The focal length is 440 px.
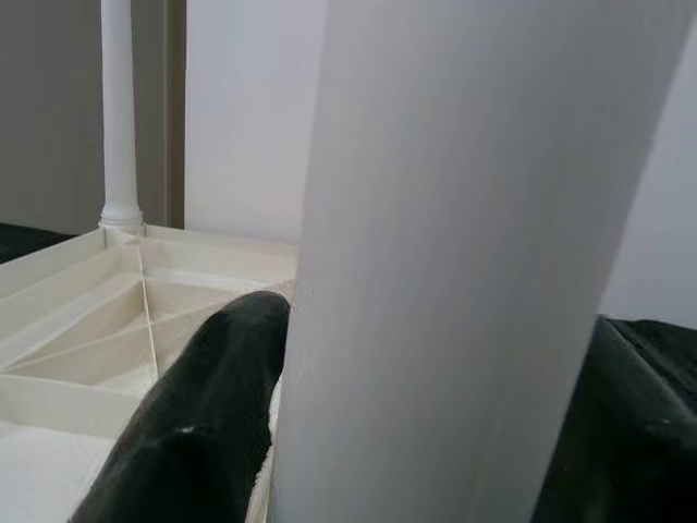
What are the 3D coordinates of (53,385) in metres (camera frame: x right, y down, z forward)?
(-0.184, 0.082, 0.274)

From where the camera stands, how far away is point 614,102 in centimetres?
5.5

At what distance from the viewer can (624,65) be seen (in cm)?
5.4

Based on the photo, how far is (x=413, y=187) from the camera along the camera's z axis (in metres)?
0.057

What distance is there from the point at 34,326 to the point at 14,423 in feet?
0.476

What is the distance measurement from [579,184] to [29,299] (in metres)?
0.470

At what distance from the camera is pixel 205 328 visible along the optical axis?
7.6cm

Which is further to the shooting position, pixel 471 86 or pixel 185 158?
pixel 185 158

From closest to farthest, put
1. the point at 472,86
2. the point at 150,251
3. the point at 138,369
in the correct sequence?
the point at 472,86, the point at 138,369, the point at 150,251

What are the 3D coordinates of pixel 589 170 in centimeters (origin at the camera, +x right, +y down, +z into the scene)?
(3.1, -1.1, 5.7)

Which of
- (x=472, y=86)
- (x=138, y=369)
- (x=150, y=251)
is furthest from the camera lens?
(x=150, y=251)

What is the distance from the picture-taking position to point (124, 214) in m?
0.579

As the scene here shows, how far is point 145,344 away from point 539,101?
13.65 inches

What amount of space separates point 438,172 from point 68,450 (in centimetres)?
28.7

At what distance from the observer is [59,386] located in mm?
274

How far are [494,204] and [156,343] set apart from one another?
342mm

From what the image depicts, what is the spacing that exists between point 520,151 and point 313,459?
0.050 m

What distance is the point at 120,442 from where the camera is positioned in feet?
0.206

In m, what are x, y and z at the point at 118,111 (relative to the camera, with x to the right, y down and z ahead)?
(-0.289, -0.178, 0.551)

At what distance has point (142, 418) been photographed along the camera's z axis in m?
0.062

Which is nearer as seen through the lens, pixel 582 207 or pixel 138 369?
pixel 582 207

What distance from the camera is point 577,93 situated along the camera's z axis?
52 millimetres
